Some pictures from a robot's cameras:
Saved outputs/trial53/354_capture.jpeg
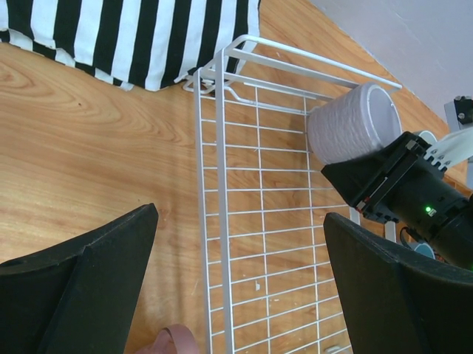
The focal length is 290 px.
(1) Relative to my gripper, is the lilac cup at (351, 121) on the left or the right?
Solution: right
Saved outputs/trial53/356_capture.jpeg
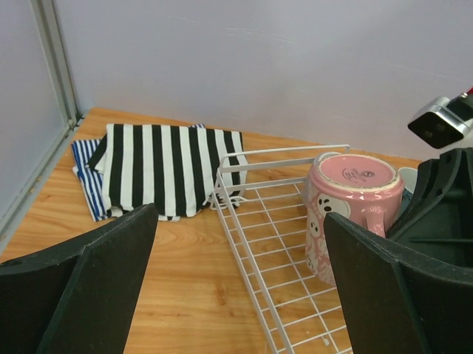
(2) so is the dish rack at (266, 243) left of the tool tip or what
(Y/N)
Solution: N
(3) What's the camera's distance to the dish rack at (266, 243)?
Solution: 51.6 centimetres
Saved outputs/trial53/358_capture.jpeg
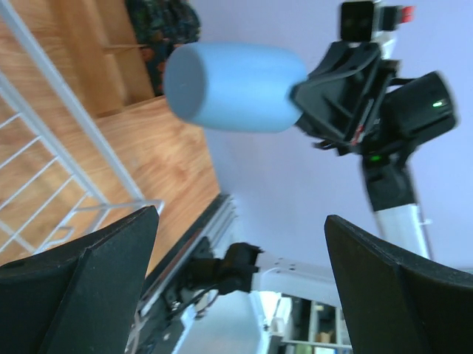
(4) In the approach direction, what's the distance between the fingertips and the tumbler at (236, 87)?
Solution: 9.3 centimetres
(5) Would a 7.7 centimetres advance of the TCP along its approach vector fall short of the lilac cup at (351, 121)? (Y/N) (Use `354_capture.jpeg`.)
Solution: Y
